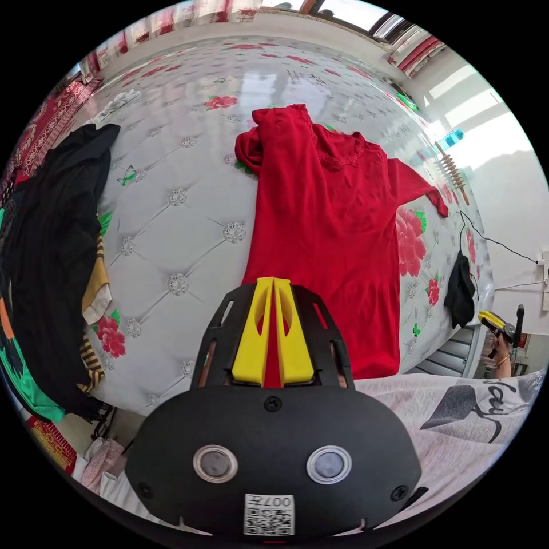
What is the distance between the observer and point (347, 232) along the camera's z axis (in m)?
0.319

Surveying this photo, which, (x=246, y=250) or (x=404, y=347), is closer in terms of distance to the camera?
(x=246, y=250)

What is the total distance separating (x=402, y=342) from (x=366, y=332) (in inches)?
6.62

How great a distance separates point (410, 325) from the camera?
0.365 metres

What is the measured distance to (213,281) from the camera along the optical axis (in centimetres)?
27.4

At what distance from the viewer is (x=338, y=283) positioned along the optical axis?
0.311 meters

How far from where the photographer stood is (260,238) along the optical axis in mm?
286

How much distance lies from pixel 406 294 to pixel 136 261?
65.5cm

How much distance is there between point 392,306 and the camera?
1.120 ft

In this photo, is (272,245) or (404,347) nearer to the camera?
(272,245)

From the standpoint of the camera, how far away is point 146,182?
24.8 centimetres

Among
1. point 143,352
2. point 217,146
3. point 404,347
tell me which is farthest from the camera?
point 404,347

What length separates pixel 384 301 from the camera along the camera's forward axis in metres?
0.335

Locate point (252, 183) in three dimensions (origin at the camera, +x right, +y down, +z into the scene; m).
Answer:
(-0.050, -0.195, 0.293)

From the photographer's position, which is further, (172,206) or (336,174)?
(336,174)

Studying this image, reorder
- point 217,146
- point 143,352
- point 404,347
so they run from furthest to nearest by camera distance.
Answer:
point 404,347 > point 217,146 > point 143,352

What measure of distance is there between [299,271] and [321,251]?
60 mm

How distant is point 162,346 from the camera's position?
249mm

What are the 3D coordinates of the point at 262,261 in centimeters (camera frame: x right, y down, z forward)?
(-2.6, -3.2, 28.6)

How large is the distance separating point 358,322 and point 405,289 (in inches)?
7.66

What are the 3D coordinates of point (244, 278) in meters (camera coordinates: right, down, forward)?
(-0.058, -0.001, 0.283)

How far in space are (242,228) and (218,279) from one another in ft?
0.338

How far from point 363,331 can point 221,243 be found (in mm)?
353
